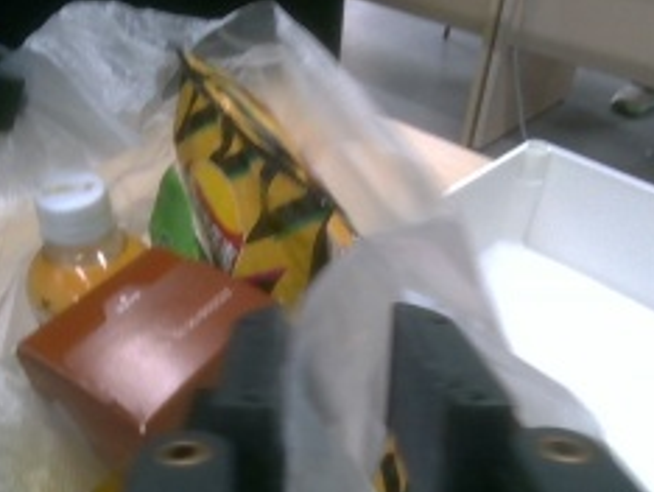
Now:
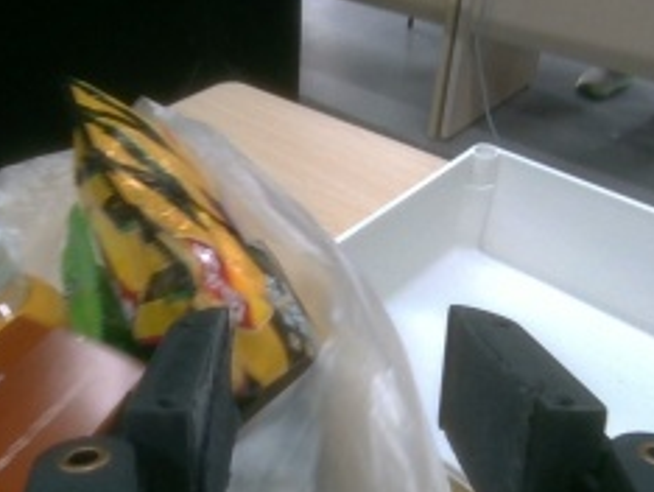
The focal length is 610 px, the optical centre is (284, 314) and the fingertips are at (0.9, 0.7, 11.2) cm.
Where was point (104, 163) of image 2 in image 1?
[219, 115]
